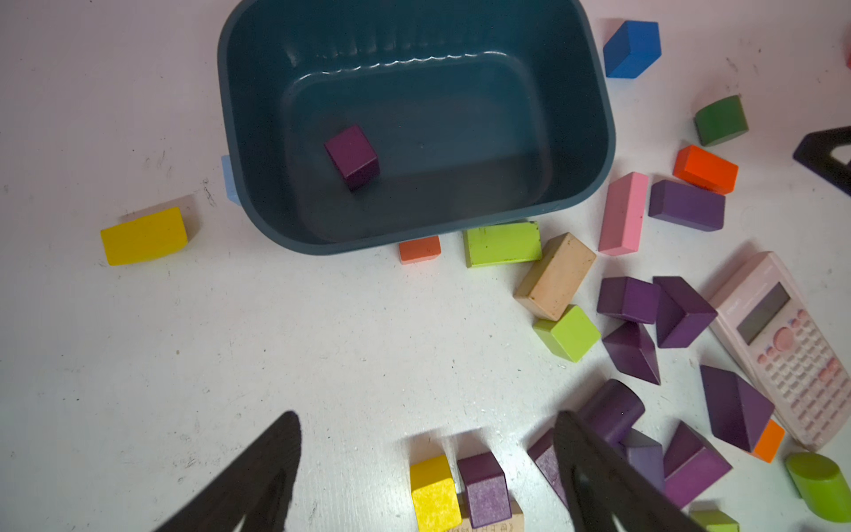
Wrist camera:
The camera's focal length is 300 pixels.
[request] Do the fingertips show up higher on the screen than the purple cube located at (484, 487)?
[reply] yes
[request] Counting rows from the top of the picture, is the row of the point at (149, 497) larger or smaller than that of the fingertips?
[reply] larger
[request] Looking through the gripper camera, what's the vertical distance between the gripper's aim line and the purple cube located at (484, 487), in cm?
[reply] down by 13.3 centimetres
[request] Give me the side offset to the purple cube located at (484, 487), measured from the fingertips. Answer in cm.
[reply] right by 3.9 centimetres
